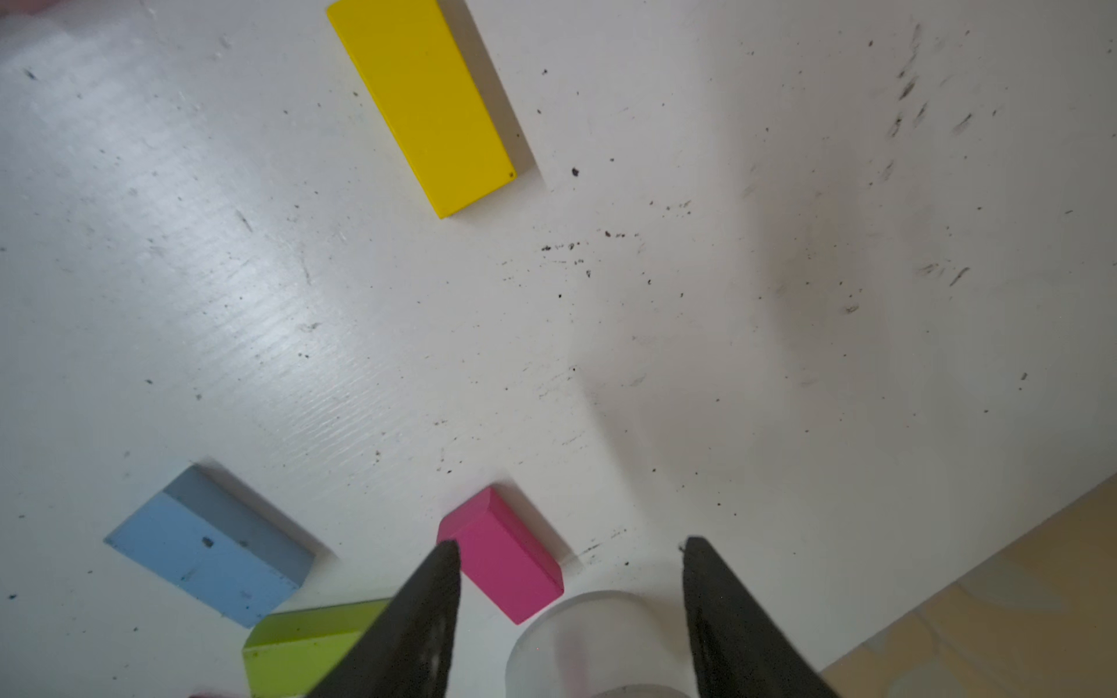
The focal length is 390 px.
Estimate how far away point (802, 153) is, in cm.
17.6
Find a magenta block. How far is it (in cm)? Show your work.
Pixel: (509, 565)
Opposite edges: (459, 507), (543, 607)
Size in pixels = sqrt((543 - 459)^2 + (607 - 507)^2) = 131 px
Actual size ≈ 6.2 cm
Depth = focal length * actual size / size in pixels = 390 * 6.2 / 131 = 18.5 cm
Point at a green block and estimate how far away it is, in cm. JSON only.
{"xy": [296, 643], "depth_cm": 16.7}
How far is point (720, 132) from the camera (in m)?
0.164
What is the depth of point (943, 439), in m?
0.258
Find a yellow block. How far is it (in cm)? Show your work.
Pixel: (397, 37)
Opposite edges: (382, 115), (466, 68)
Size in pixels = sqrt((466 - 382)^2 + (115 - 68)^2) = 96 px
Actual size ≈ 3.0 cm
Depth = focal length * actual size / size in pixels = 390 * 3.0 / 96 = 12.2 cm
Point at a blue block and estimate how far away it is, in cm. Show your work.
Pixel: (195, 536)
Opposite edges: (148, 502), (281, 602)
Size in pixels = sqrt((281 - 148)^2 + (602 - 502)^2) = 166 px
Actual size ≈ 5.9 cm
Depth = focal length * actual size / size in pixels = 390 * 5.9 / 166 = 13.9 cm
